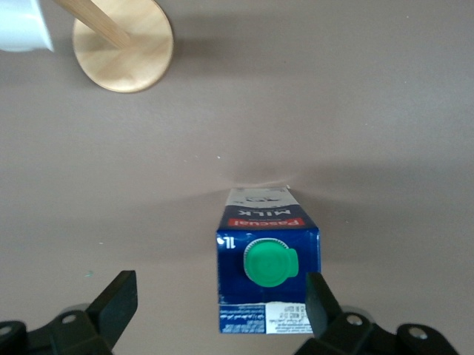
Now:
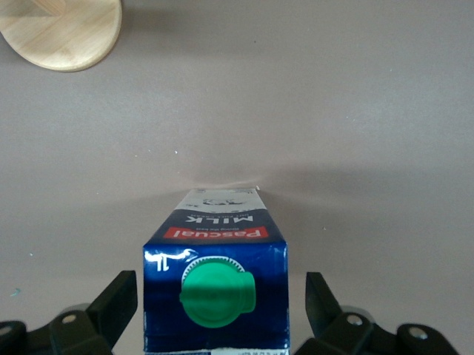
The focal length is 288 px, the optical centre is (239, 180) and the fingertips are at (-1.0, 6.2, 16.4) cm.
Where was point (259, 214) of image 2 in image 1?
[294, 209]
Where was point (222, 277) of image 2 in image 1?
[274, 252]
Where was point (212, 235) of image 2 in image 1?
[262, 224]
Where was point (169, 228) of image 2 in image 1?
[229, 219]
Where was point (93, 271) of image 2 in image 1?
[151, 257]
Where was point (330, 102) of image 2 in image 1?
[351, 111]
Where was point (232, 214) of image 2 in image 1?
[272, 209]
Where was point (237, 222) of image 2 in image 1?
[278, 215]
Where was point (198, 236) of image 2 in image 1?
[252, 224]
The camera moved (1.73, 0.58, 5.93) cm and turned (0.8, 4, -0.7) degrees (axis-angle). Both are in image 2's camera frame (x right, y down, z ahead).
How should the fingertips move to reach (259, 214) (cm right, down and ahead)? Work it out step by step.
Match in image 1: (294, 209)
Lens distortion: small
With the camera's turn undone = (294, 209) rotated by (-0.8, -4, 0.7) degrees = (273, 213)
Disparity in x = 273 - 259 = 14 px
Pixels from centre = 273 - 239 = 34 px
Depth = (focal length × move right - pixels from centre × move ahead) / disparity = (288 × 1.73 - 34 × 5.93) / 14 = (498.24 - 201.62) / 14 = 296.62 / 14 = 21.2 cm
Right of the camera = (x - centre x) × depth / focal length = (259 - 239) × 21.2 / 288 = 1.5 cm
Down from the camera = (y - centre y) × depth / focal length = (214 - 180) × 21.2 / 288 = 2.5 cm
From the fingertips = (right, down, depth) - fingertips = (1.5, 2.5, 21.2) - (-1.0, 6.2, 16.4) = (2.5, -3.7, 4.8) cm
Between the fingers? no
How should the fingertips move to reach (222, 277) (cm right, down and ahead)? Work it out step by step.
Match in image 1: (274, 252)
Lens distortion: small
With the camera's turn undone = (274, 252) rotated by (-0.8, -4, 0.7) degrees = (253, 256)
Disparity in x = 253 - 222 = 31 px
Pixels from centre = 253 - 239 = 14 px
Depth = (focal length × move right - pixels from centre × move ahead) / disparity = (288 × 1.73 - 14 × 5.93) / 31 = (498.24 - 83.02) / 31 = 415.22 / 31 = 13.4 cm
Right of the camera = (x - centre x) × depth / focal length = (222 - 239) × 13.4 / 288 = -0.8 cm
Down from the camera = (y - centre y) × depth / focal length = (277 - 180) × 13.4 / 288 = 4.5 cm
From the fingertips = (right, down, depth) - fingertips = (-0.8, 4.5, 13.4) - (-1.0, 6.2, 16.4) = (0.2, -1.7, -3.0) cm
Between the fingers? no
